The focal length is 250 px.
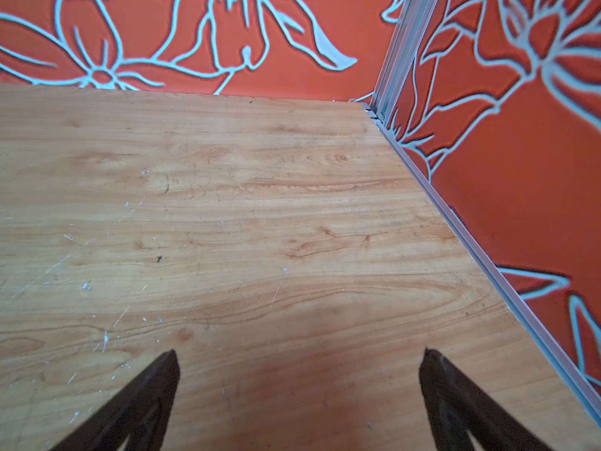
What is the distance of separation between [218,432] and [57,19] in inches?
18.60

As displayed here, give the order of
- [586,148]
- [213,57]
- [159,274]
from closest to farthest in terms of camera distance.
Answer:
1. [159,274]
2. [586,148]
3. [213,57]

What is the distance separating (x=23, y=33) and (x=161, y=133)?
0.227 metres

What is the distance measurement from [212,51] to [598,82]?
1.442ft

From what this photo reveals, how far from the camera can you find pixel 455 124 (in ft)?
1.165

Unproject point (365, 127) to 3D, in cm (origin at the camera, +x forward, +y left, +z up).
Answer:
(38.7, -10.0, 14.1)

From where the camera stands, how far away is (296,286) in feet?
0.668

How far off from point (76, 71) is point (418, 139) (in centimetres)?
53.0

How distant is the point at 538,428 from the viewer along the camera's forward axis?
167mm

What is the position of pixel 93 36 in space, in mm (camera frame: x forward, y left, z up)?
(333, 278, 239)

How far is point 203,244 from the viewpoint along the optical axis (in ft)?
0.704

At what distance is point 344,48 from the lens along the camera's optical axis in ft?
1.355

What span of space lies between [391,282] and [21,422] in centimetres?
24.3

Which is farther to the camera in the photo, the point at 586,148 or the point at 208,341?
the point at 586,148

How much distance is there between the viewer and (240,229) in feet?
0.756

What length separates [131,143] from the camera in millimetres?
283

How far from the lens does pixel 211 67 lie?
0.389 m

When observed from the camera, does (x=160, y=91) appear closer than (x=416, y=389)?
No

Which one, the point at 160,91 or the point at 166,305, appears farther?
the point at 160,91

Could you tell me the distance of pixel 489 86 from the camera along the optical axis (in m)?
0.305

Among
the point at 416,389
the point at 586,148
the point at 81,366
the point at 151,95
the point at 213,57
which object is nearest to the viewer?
the point at 81,366

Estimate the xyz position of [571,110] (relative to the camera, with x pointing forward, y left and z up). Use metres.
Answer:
(0.235, -0.253, 0.101)

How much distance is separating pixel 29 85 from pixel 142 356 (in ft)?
1.285
